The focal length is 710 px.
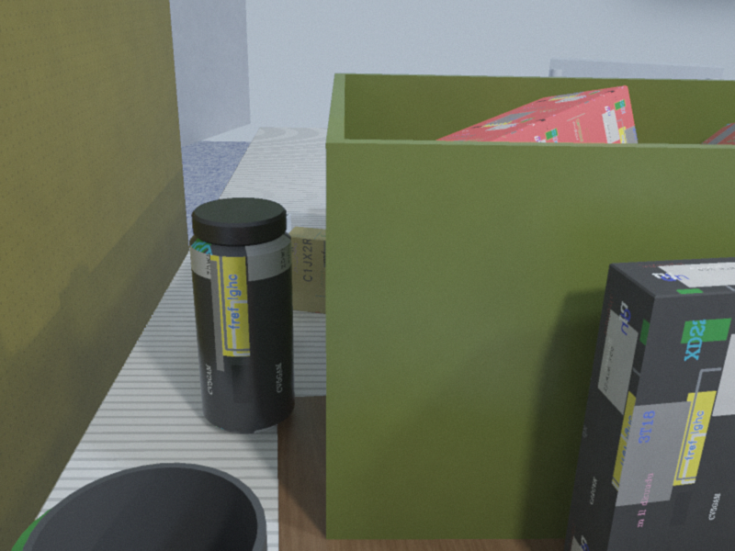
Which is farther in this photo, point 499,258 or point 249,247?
point 249,247

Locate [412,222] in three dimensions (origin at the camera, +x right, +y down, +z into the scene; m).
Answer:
(0.020, -0.024, 0.326)

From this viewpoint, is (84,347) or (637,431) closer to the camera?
(637,431)

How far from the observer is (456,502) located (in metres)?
0.387

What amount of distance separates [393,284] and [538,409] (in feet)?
0.338

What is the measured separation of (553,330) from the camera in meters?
0.349

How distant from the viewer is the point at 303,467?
45.2 cm

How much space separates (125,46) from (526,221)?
982 mm

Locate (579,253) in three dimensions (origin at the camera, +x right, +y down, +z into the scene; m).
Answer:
(0.099, -0.011, 0.334)

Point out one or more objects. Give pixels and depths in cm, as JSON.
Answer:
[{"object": "jar", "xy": [243, 312], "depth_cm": 44.4}]

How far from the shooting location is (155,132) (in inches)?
51.84

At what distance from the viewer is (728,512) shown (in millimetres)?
330

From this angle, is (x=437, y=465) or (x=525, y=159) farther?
(x=437, y=465)

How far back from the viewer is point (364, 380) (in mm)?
356

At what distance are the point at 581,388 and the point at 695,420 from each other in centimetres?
6.6

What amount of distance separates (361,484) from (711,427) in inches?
6.85

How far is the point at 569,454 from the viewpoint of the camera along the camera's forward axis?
0.377 metres

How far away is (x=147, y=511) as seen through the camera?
281 millimetres
